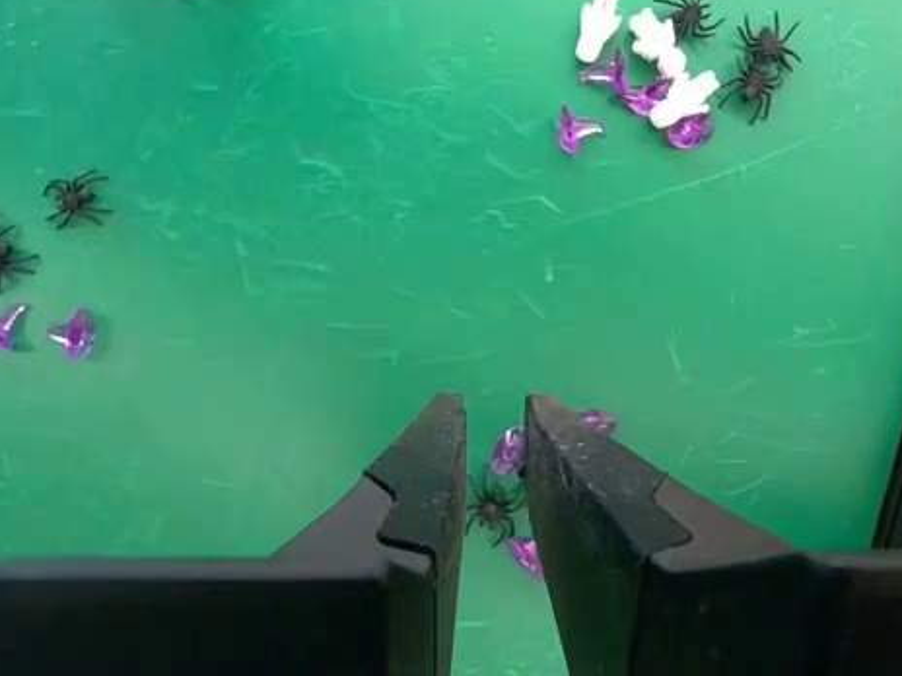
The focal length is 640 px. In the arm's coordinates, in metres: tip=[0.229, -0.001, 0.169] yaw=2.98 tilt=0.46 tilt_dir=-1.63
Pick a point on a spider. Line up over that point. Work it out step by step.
Spider: at (76, 197)
Going straight down, the gripper lands at: (488, 404)
Gap right in the image ≈ -0.198 m
Gap up in the image ≈ 0.098 m
Image right, in the arm's axes = (cos(yaw), sin(yaw)) = (cos(2.98), sin(2.98)) = (-0.987, 0.161)
Image up, in the arm's axes = (-sin(yaw), cos(yaw)) = (-0.161, -0.987)
Move = gap right · image right + gap up · image up = -0.198 · (-0.987, 0.161) + 0.098 · (-0.161, -0.987) = (0.180, -0.129) m
Target = tip + move = (0.229, -0.001) + (0.180, -0.129) = (0.409, -0.130) m
Length of the move = √(0.180² + (-0.129)²) = 0.221 m
Already lined up (within 0.02 m)? 0.221 ≥ 0.02, so no
